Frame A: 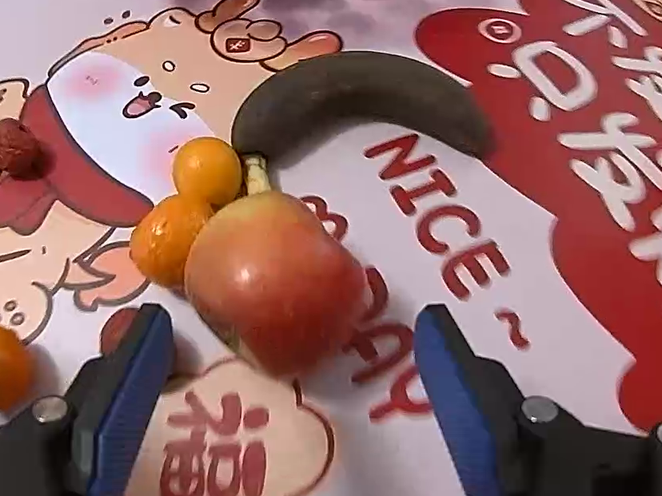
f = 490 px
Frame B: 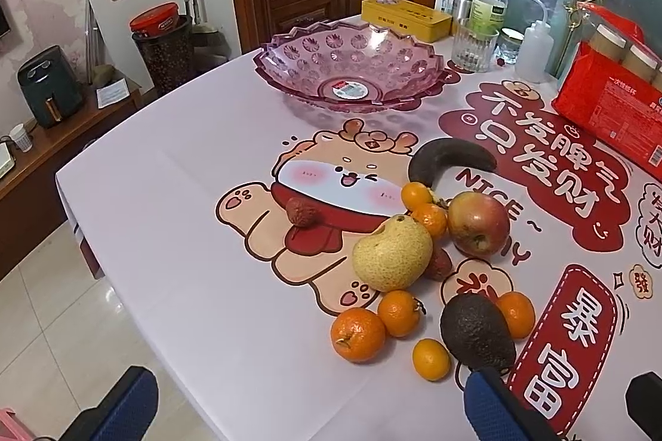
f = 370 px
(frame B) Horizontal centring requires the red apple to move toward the left.
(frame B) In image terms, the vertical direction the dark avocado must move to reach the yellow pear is up.
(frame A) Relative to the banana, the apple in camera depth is closer.
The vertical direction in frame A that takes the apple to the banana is up.
